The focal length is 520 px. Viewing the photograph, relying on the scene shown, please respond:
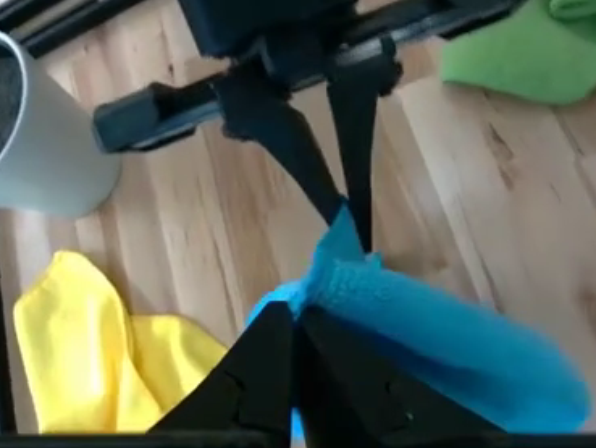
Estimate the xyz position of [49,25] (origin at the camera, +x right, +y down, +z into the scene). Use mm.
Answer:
(-257, -205, 522)

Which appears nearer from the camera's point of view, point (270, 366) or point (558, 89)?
point (270, 366)

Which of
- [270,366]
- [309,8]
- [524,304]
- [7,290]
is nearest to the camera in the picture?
[270,366]

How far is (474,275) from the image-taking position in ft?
1.22

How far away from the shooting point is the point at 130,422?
390 millimetres

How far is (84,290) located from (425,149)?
307mm

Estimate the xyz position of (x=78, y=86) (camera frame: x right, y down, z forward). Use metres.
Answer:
(-0.222, -0.138, 0.512)

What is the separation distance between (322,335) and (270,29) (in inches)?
5.92

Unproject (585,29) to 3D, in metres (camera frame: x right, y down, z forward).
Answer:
(0.189, -0.128, 0.365)

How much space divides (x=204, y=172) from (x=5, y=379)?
265 mm

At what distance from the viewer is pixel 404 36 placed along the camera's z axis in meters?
0.21

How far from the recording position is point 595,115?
0.37 m

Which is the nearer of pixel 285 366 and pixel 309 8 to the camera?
pixel 285 366

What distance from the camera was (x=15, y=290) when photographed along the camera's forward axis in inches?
18.80

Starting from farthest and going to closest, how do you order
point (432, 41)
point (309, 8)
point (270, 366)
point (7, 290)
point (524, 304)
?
1. point (7, 290)
2. point (432, 41)
3. point (524, 304)
4. point (309, 8)
5. point (270, 366)

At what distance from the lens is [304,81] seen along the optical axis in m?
0.21

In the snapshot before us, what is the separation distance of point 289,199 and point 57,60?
0.31 meters

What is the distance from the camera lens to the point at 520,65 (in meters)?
0.37

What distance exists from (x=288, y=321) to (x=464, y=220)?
311 mm

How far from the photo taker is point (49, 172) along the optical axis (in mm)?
388

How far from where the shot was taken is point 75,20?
0.52m

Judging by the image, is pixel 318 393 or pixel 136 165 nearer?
pixel 318 393

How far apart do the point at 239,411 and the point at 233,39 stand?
0.17 meters
